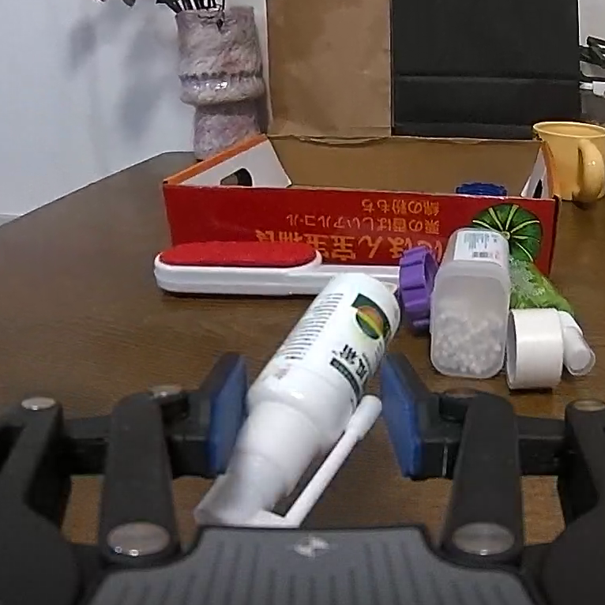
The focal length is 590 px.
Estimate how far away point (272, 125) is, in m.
0.919
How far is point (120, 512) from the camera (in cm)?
6.1
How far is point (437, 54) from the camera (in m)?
0.747
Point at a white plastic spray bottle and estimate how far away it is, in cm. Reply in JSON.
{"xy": [310, 404], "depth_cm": 13.1}
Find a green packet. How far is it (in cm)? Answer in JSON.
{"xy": [529, 287], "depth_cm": 35.9}
